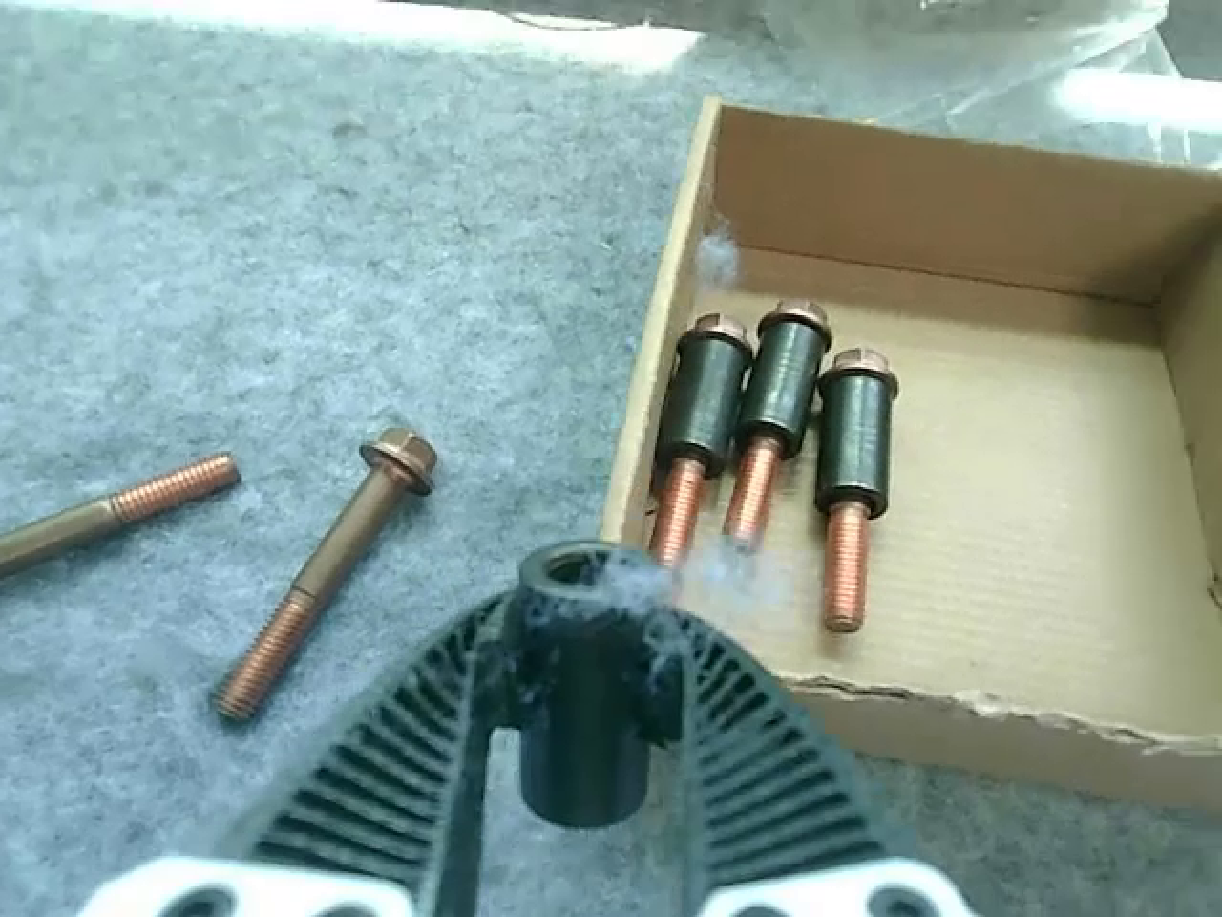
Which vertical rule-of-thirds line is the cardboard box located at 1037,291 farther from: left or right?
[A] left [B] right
A
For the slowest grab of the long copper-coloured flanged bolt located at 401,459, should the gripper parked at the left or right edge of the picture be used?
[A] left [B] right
B
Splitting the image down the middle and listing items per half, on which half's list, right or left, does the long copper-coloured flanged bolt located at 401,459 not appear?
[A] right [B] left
A
